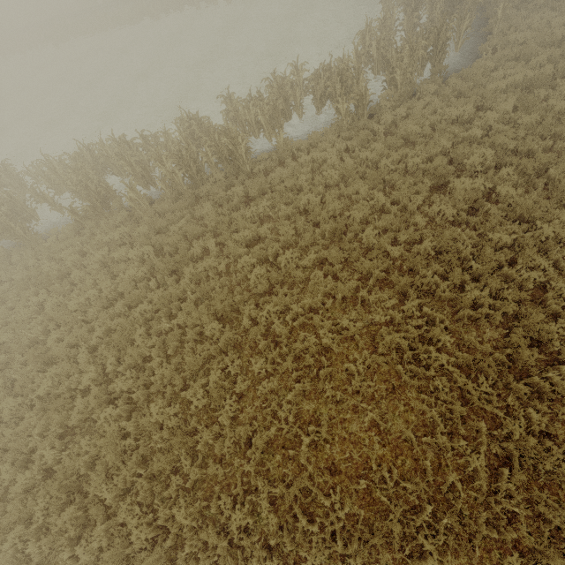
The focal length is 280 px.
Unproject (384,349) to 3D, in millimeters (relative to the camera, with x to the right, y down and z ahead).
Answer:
(2512, 1642, 6961)

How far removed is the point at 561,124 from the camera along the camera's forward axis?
8711mm

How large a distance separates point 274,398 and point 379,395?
2462 mm

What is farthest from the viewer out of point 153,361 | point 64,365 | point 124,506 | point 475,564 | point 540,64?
point 540,64

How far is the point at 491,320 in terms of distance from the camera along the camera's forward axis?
6703 millimetres

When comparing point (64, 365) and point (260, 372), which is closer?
point (260, 372)

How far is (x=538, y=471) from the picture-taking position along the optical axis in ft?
17.2

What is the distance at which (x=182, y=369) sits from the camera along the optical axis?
7898 millimetres

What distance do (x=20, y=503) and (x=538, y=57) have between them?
2101 cm

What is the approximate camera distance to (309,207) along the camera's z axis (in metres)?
9.58

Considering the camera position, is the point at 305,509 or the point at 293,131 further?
the point at 293,131

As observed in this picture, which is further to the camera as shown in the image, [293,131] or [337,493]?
[293,131]

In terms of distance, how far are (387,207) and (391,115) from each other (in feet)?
16.0

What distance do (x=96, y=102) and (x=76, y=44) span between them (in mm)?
17777

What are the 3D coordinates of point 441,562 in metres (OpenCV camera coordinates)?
(2.79, 4.90, 4.94)

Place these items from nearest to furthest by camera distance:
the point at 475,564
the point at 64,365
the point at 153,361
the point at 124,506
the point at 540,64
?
the point at 475,564, the point at 124,506, the point at 153,361, the point at 64,365, the point at 540,64

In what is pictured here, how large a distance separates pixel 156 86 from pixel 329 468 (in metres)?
24.8

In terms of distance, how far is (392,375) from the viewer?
261 inches

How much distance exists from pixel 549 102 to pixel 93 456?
17.1 metres

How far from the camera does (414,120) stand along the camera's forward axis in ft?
32.7

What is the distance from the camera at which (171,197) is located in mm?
11453

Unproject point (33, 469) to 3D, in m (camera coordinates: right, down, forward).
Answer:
(-6.25, 4.69, 7.10)

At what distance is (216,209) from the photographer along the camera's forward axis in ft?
35.2
